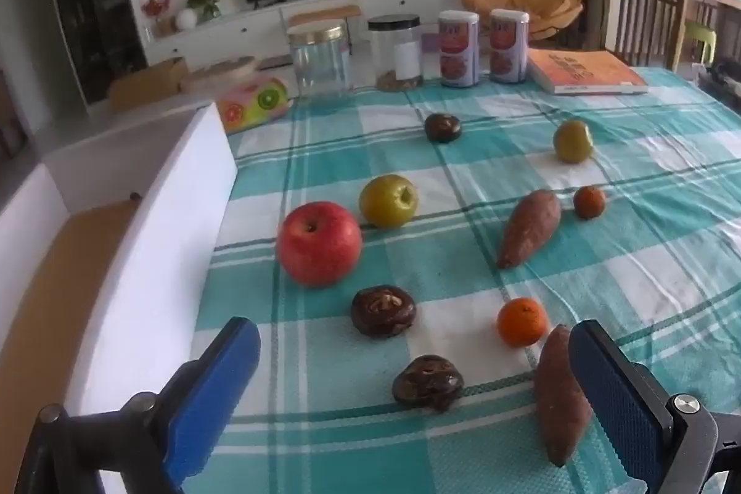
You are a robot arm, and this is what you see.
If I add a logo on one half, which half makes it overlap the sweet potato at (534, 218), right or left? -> Right.
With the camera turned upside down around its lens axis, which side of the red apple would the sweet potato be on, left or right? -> Left.
